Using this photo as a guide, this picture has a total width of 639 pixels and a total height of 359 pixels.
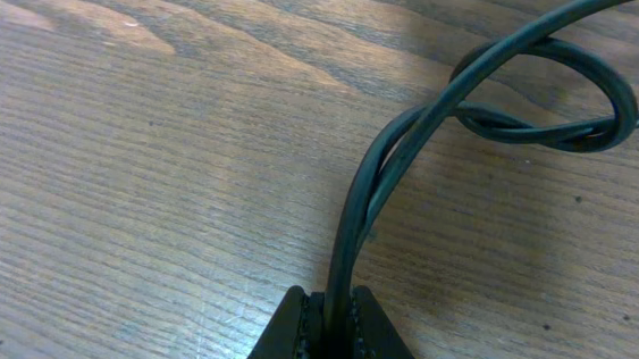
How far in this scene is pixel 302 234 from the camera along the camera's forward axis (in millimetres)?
132

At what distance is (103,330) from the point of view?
0.456ft

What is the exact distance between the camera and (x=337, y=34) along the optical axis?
142 mm

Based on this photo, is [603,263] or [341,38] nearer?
[603,263]

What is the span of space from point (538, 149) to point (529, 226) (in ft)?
0.09

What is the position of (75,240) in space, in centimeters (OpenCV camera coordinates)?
(-9.6, 2.4, 14.7)

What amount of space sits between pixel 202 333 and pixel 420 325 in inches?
3.02

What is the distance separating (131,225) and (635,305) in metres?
0.18

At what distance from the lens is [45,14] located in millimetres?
166

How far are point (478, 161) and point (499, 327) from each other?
55 mm

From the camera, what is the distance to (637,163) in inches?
4.62

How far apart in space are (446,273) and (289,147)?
0.07 meters

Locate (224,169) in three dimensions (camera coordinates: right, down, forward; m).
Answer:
(-0.036, -0.004, 0.141)

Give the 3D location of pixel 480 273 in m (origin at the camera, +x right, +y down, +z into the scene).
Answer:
(0.054, 0.031, 0.120)

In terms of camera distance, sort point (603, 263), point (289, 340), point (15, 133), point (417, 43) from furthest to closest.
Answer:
point (15, 133) > point (417, 43) > point (603, 263) > point (289, 340)

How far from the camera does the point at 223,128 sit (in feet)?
0.47

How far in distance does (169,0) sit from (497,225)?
15.7 centimetres

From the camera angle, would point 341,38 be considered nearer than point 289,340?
No

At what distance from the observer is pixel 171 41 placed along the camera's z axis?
15.3 centimetres

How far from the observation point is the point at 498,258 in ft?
0.39

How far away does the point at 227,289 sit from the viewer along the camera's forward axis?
0.438 feet

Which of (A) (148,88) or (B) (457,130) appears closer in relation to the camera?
(B) (457,130)

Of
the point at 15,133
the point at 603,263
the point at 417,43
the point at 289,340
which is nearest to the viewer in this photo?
the point at 289,340
